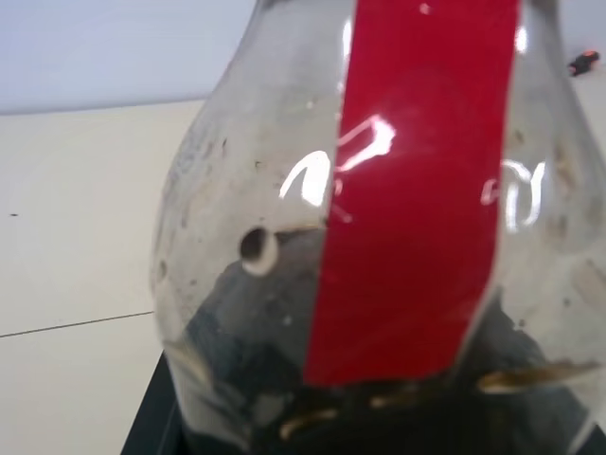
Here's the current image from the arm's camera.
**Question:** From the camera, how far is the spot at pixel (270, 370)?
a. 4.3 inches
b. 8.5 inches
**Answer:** a. 4.3 inches

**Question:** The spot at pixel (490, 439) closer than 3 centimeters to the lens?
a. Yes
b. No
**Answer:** b. No

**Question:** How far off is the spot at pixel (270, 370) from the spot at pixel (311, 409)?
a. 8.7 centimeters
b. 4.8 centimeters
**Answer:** b. 4.8 centimeters

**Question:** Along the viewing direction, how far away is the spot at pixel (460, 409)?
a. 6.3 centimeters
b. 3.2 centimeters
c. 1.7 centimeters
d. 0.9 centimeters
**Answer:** a. 6.3 centimeters

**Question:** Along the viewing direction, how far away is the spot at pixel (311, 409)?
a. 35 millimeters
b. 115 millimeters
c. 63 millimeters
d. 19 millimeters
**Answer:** c. 63 millimeters

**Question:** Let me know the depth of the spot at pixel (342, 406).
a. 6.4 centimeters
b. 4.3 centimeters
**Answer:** a. 6.4 centimeters

